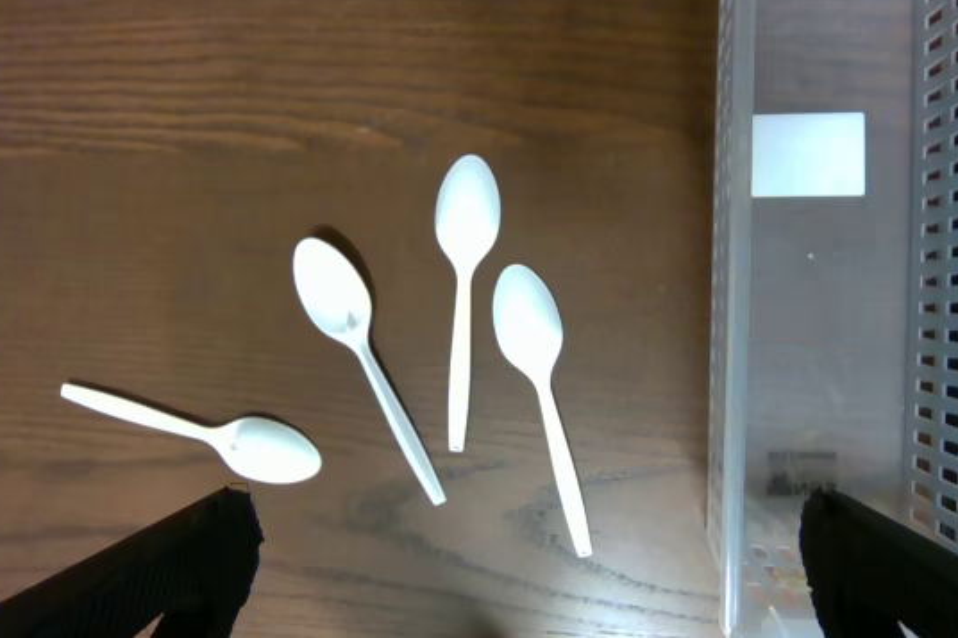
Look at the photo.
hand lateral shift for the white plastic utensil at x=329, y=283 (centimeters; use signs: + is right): -10.9
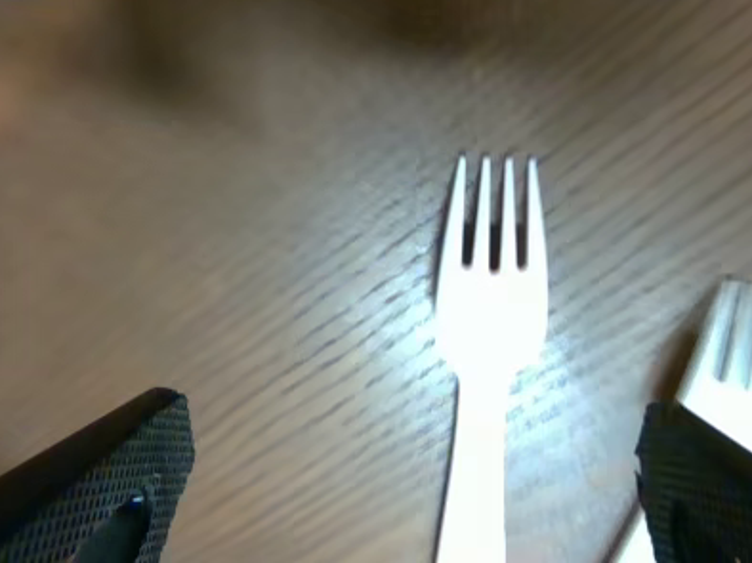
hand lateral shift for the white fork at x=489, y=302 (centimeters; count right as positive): 1.9
